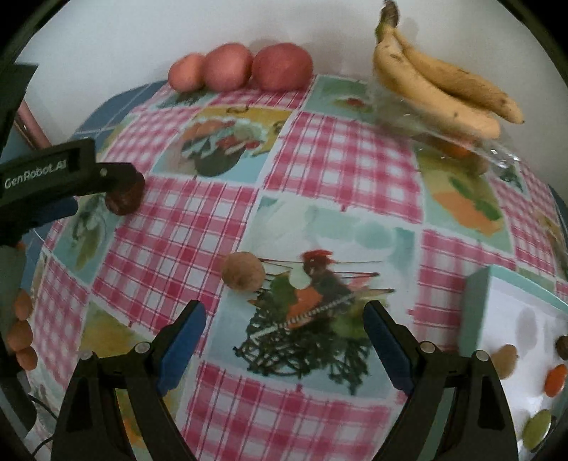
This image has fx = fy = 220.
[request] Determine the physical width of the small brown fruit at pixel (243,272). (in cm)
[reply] 2.5 centimetres.
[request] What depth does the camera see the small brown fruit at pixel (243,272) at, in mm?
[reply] 117 millimetres.
